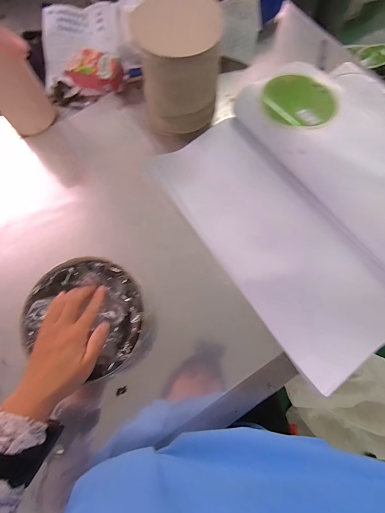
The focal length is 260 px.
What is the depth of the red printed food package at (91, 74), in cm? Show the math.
Opposite edges: (65, 71), (123, 71)
Real size ≈ 13.0 cm
Size in the image = 123 - 65 = 58 px
Distance from the camera = focal length * real size / size in the image = 260 * 13.0 / 58 = 58.3 cm
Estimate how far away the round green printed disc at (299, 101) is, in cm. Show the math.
Opposite edges: (260, 100), (337, 101)
Real size ≈ 14.0 cm
Size in the image = sqrt((337 - 260)^2 + (101 - 100)^2) = 77 px
Distance from the camera = focal length * real size / size in the image = 260 * 14.0 / 77 = 47.3 cm
